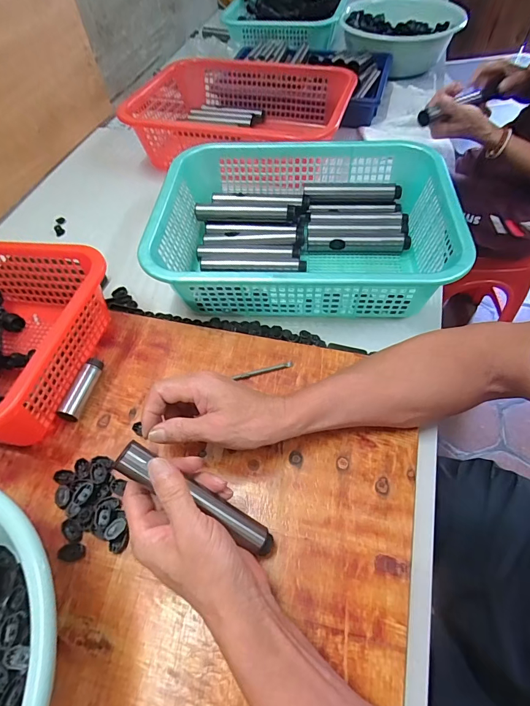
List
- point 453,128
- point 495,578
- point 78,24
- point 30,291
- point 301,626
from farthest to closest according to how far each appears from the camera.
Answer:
point 78,24 > point 453,128 > point 30,291 > point 495,578 > point 301,626

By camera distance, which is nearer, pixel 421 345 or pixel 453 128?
pixel 421 345

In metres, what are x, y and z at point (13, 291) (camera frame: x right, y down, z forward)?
(-0.338, -0.082, 0.527)

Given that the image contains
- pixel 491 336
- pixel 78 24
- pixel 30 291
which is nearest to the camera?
pixel 491 336

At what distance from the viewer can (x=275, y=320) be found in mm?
514

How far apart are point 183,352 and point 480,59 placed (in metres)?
1.406

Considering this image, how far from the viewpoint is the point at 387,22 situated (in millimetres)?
1015

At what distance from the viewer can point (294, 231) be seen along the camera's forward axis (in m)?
0.577

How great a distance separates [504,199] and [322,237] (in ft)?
1.522

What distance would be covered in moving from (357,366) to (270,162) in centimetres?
38.9

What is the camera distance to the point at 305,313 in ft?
1.650

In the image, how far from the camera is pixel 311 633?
0.297 m

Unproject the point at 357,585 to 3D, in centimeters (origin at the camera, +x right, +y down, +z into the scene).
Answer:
(8.1, 20.1, 31.6)

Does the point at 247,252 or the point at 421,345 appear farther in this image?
the point at 247,252

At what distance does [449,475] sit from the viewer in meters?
0.511

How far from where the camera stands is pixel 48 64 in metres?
0.722

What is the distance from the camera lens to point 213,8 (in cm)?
126.1

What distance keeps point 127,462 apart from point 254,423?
0.112 metres

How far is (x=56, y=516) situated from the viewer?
1.193ft

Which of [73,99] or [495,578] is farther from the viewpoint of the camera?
[73,99]

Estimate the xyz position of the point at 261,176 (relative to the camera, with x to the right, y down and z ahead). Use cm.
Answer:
(-0.5, -28.0, 62.2)

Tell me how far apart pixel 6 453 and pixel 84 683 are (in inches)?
9.30

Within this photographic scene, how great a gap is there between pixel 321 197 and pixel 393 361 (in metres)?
0.345
